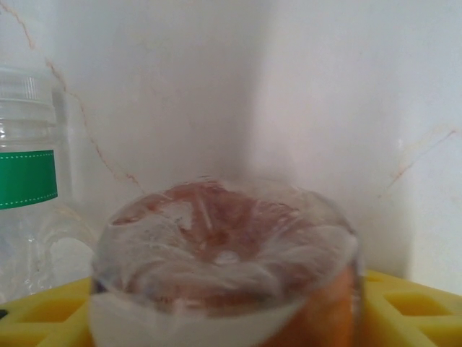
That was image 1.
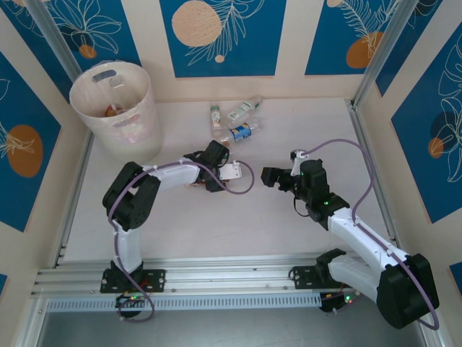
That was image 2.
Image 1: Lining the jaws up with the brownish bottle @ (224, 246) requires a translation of 4 millimeters to the left and 15 millimeters up.
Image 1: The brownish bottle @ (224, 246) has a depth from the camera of 85 millimeters.
